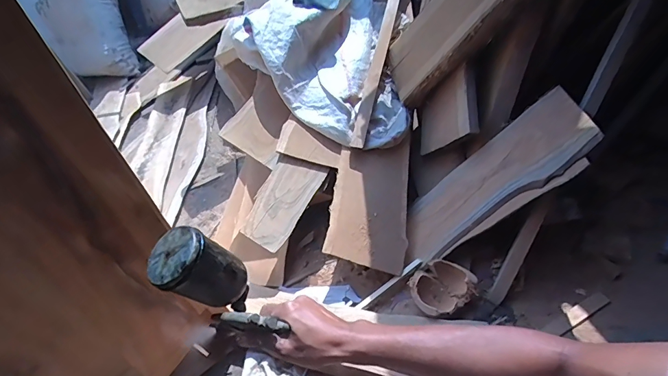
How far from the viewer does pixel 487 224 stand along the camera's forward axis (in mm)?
822

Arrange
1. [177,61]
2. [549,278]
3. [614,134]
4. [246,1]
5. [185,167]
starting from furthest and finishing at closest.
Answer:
[177,61]
[185,167]
[246,1]
[614,134]
[549,278]

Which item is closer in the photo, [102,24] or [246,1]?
[246,1]

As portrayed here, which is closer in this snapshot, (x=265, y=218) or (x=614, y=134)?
(x=265, y=218)

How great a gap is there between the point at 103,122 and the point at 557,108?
4.752ft

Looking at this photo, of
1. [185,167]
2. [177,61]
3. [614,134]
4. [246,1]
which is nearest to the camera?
[614,134]

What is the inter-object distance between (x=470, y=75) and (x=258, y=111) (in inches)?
20.40

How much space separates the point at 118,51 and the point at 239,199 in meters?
0.99

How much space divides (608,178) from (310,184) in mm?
726

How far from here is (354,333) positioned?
0.49 m

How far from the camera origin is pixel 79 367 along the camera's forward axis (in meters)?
0.58

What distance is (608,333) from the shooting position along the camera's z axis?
0.75 metres

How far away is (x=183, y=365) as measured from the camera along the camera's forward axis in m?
0.86

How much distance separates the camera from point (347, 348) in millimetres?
479

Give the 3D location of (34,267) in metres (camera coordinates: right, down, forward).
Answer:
(-0.358, 0.095, 0.471)

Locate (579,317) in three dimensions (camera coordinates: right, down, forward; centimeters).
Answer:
(48.3, 25.4, 77.3)

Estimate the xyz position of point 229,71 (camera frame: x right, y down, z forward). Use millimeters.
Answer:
(-319, -357, 1202)

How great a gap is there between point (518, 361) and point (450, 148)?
66.2 cm

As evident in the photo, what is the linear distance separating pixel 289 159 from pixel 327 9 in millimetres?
414

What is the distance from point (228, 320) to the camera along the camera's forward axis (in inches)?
19.98

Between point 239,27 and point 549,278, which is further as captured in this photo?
point 239,27

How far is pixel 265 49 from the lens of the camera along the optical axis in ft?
3.18

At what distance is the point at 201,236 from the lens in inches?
19.35
